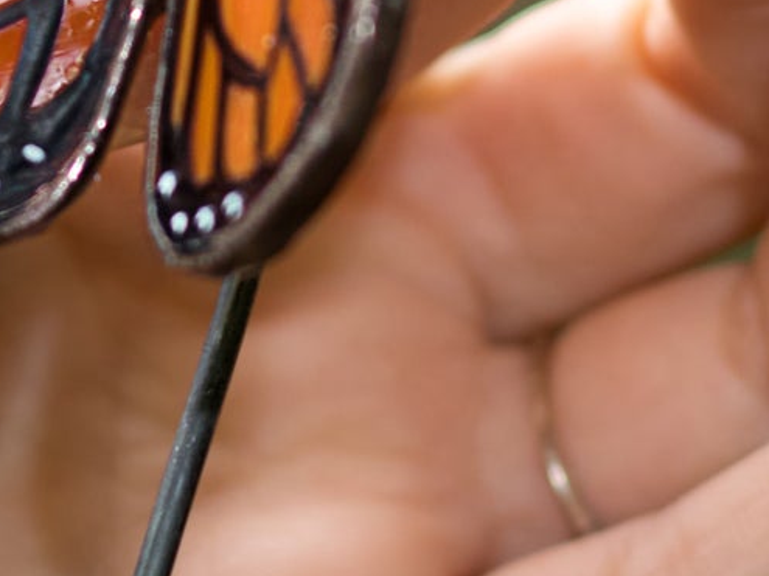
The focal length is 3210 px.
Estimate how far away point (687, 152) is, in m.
0.30
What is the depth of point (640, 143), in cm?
30.0
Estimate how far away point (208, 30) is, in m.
0.21
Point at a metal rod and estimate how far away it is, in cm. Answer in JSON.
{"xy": [153, 567], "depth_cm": 21.9}
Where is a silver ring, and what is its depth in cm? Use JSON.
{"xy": [555, 451], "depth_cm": 29.4}
